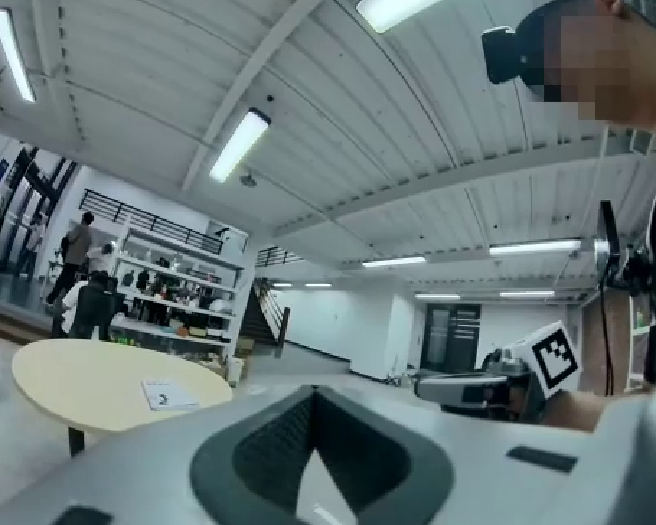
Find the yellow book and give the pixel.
I don't see any yellow book in this image.
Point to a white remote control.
I can't tell, because I don't see any white remote control.
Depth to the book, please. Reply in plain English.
Measured from the camera, the book is 0.62 m away.
